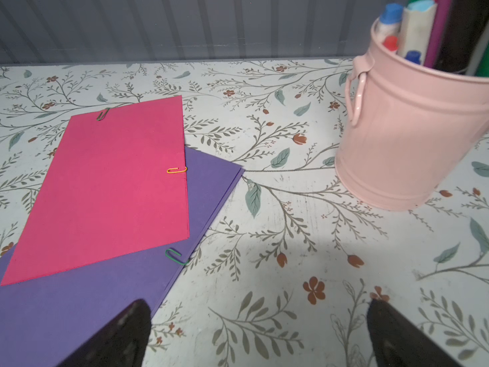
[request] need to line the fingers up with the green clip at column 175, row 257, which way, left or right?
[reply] Should be left.
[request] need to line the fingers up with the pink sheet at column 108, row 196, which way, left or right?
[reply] Should be left.
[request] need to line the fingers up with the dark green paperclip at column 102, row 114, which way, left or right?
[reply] Should be left.
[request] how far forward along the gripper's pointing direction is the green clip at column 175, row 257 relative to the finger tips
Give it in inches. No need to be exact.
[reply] That'd be 3 in.
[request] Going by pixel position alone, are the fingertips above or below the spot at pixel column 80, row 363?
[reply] The fingertips appear above the spot at pixel column 80, row 363 in the picture.
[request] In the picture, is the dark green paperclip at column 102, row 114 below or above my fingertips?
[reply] The dark green paperclip at column 102, row 114 appears above the fingertips in the picture.
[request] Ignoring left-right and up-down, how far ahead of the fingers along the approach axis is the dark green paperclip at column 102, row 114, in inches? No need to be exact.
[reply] 9 in forward.
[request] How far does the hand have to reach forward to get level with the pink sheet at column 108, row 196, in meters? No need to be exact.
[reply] Roughly 0.13 m ahead of the tips.
